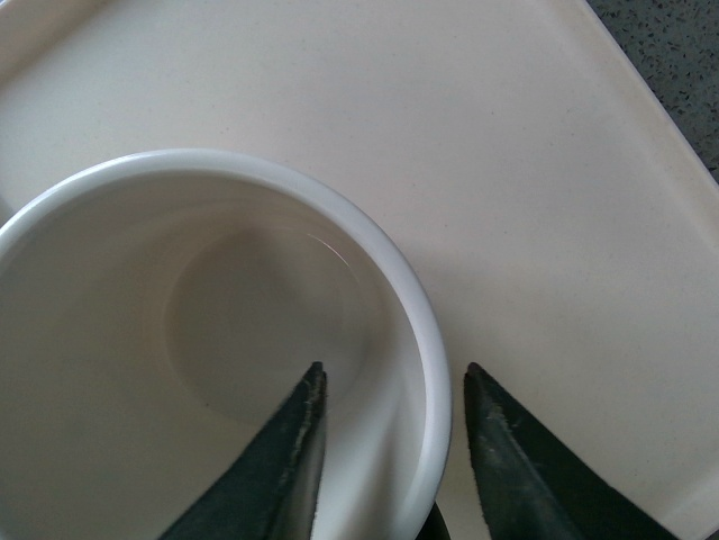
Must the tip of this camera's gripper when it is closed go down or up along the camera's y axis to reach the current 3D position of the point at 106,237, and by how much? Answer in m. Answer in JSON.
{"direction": "up", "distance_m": 0.031}

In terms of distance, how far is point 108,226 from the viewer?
3.78 inches

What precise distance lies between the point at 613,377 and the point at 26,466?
0.617 feet

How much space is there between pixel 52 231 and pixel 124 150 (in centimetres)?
9.5

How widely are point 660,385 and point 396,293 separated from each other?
5.99 inches

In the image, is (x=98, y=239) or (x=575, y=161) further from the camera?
(x=575, y=161)

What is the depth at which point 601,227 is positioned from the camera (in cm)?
17.2

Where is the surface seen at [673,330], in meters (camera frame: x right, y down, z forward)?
(0.124, 0.022, 0.175)

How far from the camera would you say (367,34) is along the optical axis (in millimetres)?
166

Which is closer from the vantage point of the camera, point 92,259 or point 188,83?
point 92,259

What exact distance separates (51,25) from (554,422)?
24.0 centimetres

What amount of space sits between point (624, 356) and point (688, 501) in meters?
0.063

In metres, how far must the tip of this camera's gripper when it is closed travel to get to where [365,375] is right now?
0.068

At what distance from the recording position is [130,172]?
8.1 cm

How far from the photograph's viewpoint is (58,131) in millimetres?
164

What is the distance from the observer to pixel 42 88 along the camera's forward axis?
0.535ft

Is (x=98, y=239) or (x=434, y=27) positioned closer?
(x=98, y=239)

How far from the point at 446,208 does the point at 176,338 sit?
0.364 feet

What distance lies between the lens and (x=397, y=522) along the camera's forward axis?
0.263ft

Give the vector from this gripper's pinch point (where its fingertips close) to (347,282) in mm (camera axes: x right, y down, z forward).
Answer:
(-12, -20, 68)

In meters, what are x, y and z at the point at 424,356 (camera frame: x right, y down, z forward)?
(0.012, 0.015, 0.081)

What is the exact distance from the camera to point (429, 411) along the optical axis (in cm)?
8.2

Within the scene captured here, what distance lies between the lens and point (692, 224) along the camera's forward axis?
0.172 metres

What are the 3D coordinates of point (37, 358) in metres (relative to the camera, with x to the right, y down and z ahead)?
(-0.070, 0.018, 0.096)

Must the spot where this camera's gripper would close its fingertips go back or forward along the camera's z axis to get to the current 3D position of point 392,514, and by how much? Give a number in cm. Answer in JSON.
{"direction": "back", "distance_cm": 1.8}
